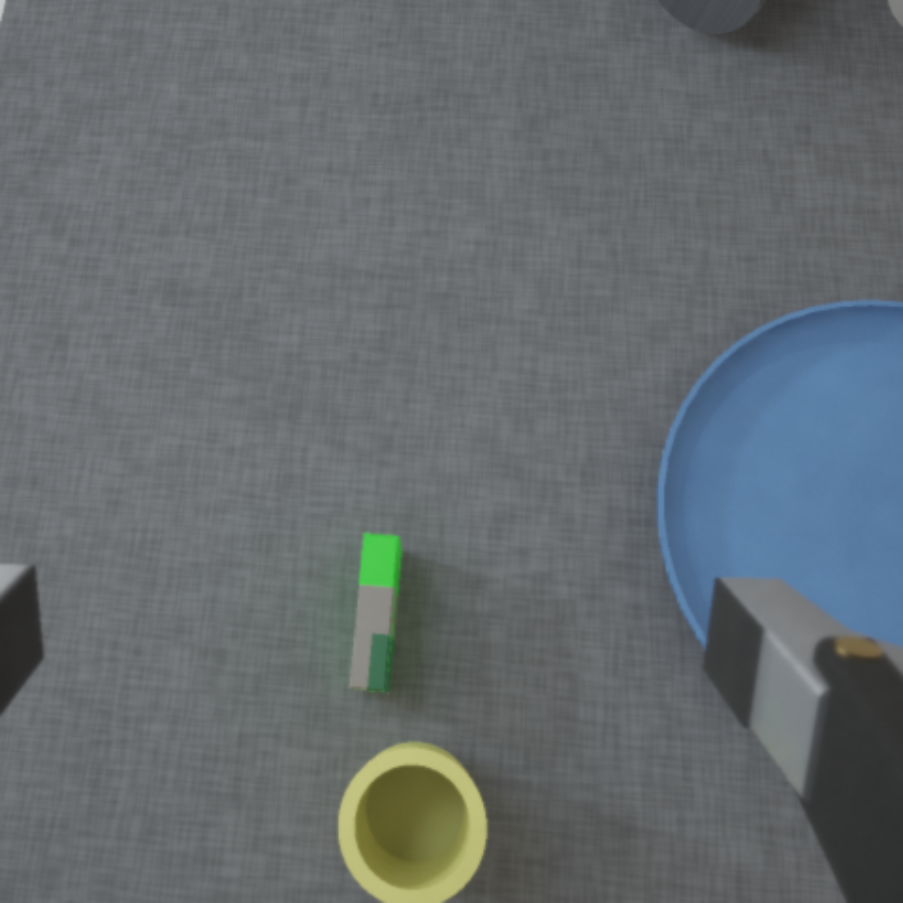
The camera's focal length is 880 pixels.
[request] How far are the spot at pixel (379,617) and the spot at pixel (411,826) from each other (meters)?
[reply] about 0.076 metres
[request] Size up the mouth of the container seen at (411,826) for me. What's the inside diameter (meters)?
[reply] about 0.035 metres
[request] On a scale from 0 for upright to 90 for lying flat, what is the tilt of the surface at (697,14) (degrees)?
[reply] about 0 deg
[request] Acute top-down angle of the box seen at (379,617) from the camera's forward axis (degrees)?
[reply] about 1 deg
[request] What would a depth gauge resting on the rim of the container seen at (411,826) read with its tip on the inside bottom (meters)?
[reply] about 0.047 metres
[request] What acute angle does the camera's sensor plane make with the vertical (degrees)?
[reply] about 74 deg
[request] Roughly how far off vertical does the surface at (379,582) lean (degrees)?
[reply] about 90 deg
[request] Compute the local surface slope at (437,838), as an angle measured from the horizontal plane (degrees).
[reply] about 1 deg
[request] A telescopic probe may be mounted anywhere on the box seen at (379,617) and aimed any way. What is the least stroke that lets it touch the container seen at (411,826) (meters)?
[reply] about 0.018 metres
